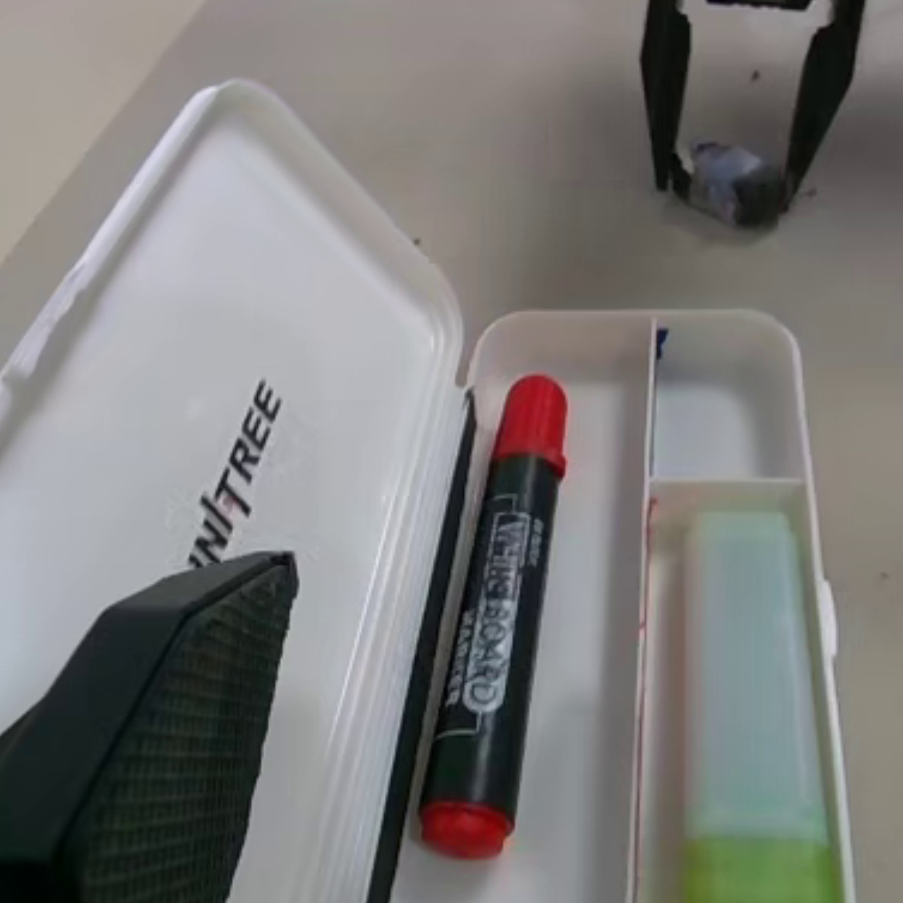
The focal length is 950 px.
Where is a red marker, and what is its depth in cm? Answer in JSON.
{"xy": [470, 786], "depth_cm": 17.4}
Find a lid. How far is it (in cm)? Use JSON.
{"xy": [226, 386], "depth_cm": 18.7}
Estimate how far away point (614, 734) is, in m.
0.19
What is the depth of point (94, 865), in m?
0.06
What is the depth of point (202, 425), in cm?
17.9
